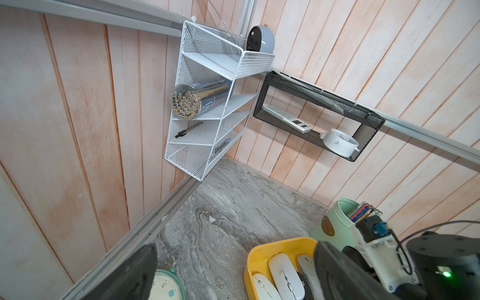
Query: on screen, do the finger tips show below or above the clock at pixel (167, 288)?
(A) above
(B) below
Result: (A) above
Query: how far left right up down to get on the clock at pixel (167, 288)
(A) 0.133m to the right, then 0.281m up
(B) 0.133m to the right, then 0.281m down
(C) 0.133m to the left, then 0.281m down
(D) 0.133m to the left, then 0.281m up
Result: (C) 0.133m to the left, then 0.281m down
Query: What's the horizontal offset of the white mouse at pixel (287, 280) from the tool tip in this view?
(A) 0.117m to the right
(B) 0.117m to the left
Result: (A) 0.117m to the right
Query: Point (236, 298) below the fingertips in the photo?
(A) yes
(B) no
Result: (A) yes
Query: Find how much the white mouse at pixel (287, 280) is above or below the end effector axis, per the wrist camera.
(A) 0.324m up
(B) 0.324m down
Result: (B) 0.324m down
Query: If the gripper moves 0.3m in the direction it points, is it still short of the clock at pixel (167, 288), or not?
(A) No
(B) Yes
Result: (A) No
